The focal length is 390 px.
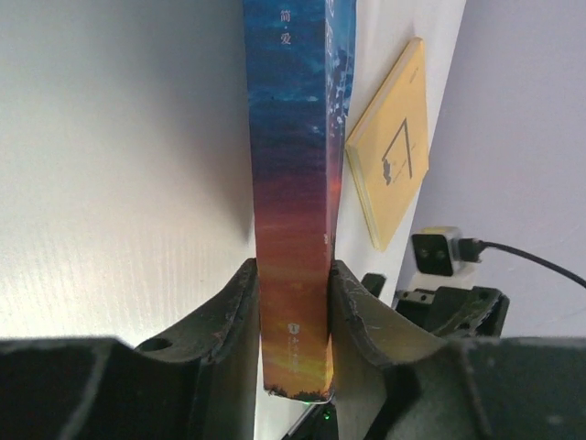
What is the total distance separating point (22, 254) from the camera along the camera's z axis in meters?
0.157

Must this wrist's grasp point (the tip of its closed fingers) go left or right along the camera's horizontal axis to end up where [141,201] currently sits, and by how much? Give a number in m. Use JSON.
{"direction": "left", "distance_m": 0.076}

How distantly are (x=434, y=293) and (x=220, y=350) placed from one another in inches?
12.58

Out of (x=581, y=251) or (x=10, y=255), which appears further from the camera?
(x=581, y=251)

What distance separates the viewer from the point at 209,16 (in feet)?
0.630

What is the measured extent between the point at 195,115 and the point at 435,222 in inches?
22.28

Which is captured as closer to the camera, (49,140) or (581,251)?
(49,140)

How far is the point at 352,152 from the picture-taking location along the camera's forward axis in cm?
36.1

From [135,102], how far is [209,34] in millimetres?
53

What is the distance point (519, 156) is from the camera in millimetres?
574

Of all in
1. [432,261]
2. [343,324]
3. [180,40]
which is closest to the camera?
[343,324]

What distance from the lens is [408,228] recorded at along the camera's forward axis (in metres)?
0.648

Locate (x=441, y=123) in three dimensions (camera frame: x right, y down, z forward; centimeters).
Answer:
(23.6, -15.3, 61.9)

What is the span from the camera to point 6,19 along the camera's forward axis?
129mm

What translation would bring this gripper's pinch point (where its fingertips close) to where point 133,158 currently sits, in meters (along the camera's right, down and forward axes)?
(-0.075, -0.047, 0.034)

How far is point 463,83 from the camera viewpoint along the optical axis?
584 millimetres

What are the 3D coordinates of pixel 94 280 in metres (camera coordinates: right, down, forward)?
(-0.094, 0.029, 0.188)

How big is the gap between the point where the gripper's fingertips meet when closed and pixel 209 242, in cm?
11.1

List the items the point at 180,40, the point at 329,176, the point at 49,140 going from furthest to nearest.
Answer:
the point at 180,40
the point at 49,140
the point at 329,176

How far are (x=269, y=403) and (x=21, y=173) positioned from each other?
0.342 meters

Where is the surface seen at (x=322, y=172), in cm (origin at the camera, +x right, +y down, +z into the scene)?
(0.9, -1.4, 11.4)

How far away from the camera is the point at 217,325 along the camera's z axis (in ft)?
0.279

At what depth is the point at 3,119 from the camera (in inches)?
5.38

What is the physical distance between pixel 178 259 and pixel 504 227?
563 millimetres

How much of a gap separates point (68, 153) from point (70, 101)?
2.1 cm

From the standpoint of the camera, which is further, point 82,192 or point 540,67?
point 540,67

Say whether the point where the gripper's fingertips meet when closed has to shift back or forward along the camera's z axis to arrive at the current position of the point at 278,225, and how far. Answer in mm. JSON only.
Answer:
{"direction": "back", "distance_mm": 29}
